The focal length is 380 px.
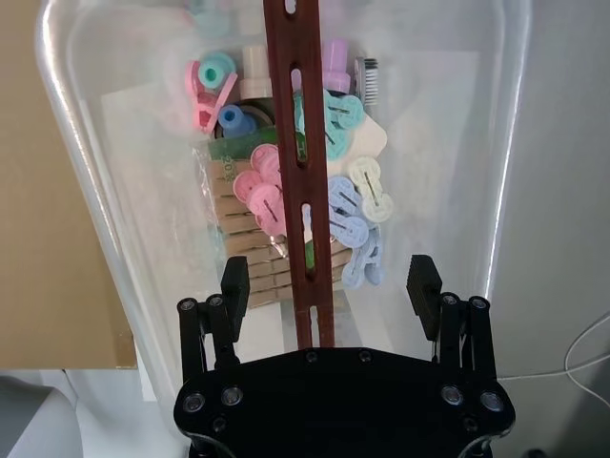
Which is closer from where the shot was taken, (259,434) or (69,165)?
(259,434)

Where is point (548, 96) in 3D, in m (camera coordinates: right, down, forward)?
(0.592, -0.320, 0.894)

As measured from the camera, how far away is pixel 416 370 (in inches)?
4.61

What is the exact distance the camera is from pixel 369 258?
33.7cm

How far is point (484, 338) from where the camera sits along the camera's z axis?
0.140 metres

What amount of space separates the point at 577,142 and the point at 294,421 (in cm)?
112.0

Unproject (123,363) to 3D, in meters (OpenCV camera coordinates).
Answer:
(-0.214, 0.159, 0.442)

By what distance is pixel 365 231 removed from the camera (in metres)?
0.305

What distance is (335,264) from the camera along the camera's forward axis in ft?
1.100

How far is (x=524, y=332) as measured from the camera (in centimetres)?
114.7

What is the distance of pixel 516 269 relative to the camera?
3.508 ft

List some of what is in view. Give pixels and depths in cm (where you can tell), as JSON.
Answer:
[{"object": "basket", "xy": [106, 239]}, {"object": "handle", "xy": [302, 181], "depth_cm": 15.6}]

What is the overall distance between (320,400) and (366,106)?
9.49 inches

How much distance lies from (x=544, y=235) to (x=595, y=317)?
0.340 meters

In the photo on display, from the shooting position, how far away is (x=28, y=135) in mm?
328

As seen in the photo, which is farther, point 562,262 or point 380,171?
point 562,262

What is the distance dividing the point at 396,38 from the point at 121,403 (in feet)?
2.442

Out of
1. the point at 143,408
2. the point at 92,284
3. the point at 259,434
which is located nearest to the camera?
the point at 259,434
